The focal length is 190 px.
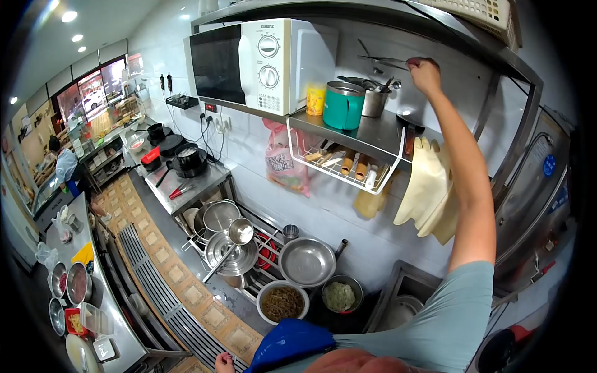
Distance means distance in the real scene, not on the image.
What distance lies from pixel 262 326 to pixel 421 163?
1599mm

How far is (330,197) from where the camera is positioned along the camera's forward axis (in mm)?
979

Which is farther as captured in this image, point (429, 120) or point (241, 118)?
point (241, 118)

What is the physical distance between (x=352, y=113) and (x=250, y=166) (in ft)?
3.232

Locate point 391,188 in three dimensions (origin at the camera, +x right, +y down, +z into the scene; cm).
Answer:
(43.9, 5.8, 75.1)

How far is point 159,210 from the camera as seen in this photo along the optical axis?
1962mm

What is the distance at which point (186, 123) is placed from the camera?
148.3cm

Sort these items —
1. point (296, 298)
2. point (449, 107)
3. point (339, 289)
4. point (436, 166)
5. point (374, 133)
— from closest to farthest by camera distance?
point (449, 107), point (436, 166), point (374, 133), point (296, 298), point (339, 289)

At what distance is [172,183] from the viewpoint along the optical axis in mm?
1283

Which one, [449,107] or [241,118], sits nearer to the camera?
[449,107]

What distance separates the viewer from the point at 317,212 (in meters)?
1.122

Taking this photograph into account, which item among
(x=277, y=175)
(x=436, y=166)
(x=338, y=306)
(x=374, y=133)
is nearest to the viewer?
(x=436, y=166)

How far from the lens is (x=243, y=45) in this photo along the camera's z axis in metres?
0.374

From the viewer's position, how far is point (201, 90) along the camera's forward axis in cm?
121.2

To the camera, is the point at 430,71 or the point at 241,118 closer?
the point at 430,71

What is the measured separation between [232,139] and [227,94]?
0.332 m

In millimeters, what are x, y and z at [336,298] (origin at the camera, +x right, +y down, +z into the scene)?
(359, 972, 1235)

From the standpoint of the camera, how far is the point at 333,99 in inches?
16.64

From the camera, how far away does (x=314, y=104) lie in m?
0.484

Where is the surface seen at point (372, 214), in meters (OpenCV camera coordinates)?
(0.345, 0.167, 0.741)

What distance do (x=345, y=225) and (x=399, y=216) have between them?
0.625 metres

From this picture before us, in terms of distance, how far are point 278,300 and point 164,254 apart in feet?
4.477

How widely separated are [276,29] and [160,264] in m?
2.081
